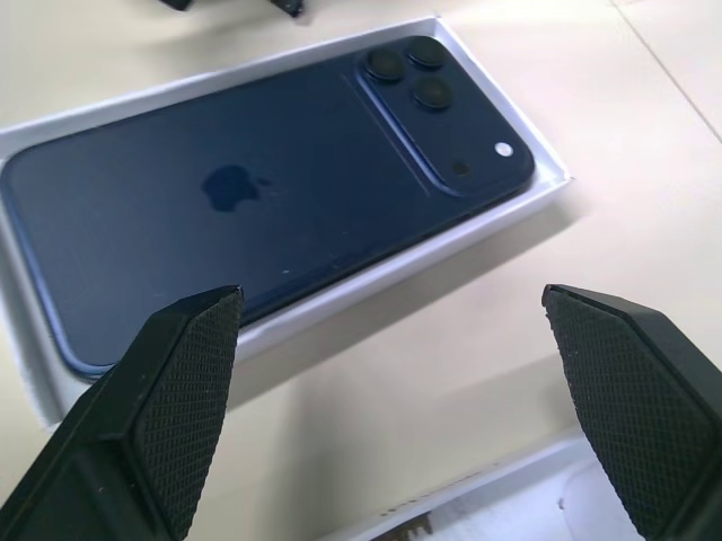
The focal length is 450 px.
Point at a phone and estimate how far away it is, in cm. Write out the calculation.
Location: (276, 185)
Edge pixels: (32, 272), (497, 112)
Size in the image = √((497 - 32)² + (272 - 112)²) = 492 px
Real size ≈ 16.3 cm
Distance = focal length × real size / size in the image = 450 × 16.3 / 492 = 14.9 cm
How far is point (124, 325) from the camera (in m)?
0.112
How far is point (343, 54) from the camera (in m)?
0.172
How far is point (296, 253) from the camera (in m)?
0.131
